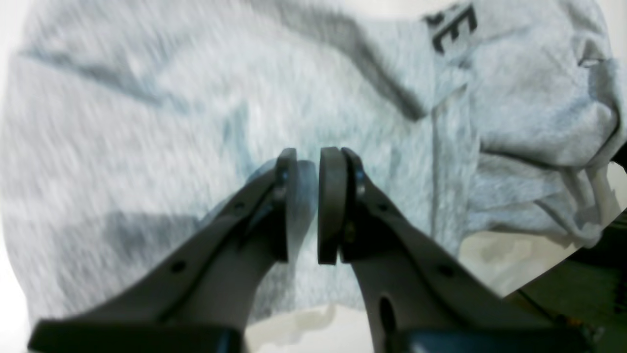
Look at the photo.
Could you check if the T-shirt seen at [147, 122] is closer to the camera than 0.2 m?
yes

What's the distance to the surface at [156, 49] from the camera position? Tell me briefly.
0.137 m or so.

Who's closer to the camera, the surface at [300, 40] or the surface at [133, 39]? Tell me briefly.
The surface at [133, 39], I think.

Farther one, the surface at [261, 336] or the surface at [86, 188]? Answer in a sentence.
It would be the surface at [261, 336].

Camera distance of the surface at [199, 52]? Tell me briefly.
Roughly 0.143 m from the viewpoint.

